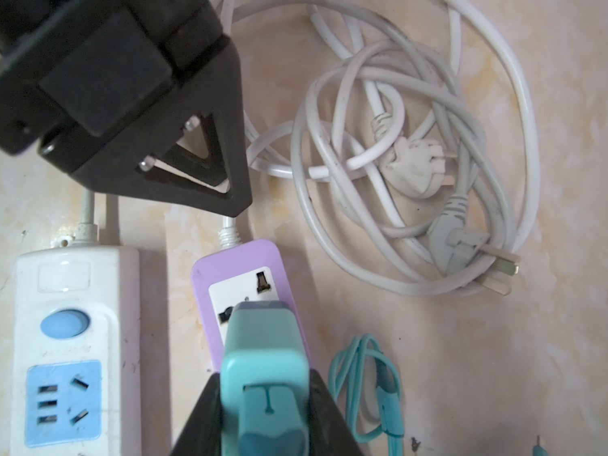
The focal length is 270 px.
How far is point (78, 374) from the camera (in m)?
0.13
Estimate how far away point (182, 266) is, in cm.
17.0
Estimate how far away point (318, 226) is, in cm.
14.7
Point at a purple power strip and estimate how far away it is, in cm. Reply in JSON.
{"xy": [239, 260], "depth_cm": 14.5}
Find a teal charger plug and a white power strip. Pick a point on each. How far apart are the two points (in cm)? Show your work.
Teal charger plug: at (265, 368), depth ~ 7.7 cm
White power strip: at (77, 327), depth ~ 13.2 cm
Gap across the image ~ 9.2 cm
Depth gap = 13.2 - 7.7 = 5.5 cm
Distance = sqrt(gap across the image**2 + depth gap**2) = sqrt(9.2**2 + 5.5**2) = 10.7 cm
